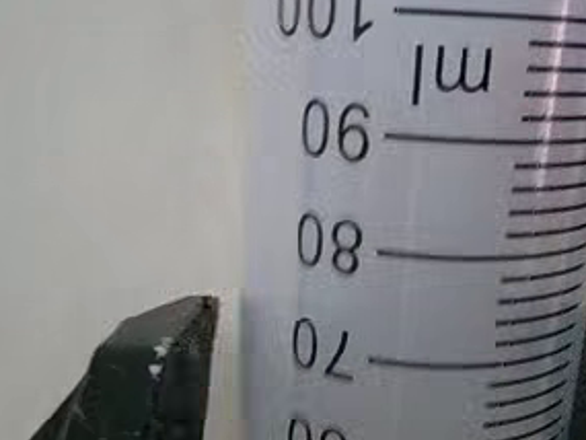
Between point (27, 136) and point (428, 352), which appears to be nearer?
point (428, 352)

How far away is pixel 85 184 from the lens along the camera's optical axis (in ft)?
0.36

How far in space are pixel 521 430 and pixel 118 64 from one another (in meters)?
0.07

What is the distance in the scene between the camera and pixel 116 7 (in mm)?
114

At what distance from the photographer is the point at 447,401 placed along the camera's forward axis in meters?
0.08

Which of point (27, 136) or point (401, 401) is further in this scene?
point (27, 136)

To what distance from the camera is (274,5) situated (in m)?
0.08

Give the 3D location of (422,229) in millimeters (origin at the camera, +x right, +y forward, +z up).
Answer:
(12, 75, -1)

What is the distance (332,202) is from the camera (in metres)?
0.07

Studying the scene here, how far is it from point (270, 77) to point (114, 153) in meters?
0.04

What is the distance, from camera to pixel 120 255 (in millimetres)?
110

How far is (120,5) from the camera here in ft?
0.37

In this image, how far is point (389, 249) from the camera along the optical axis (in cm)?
7.5

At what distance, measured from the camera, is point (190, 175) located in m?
0.12

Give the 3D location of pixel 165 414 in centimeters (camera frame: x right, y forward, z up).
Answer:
(-1.2, 7.3, -1.8)

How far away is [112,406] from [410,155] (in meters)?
0.04

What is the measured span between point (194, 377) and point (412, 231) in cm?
2.7

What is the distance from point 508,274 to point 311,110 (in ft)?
0.08

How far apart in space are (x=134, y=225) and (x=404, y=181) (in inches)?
1.95

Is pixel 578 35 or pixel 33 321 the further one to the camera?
pixel 33 321

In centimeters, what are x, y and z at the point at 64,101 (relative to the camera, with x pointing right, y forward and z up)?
(-3.0, 10.8, 1.6)
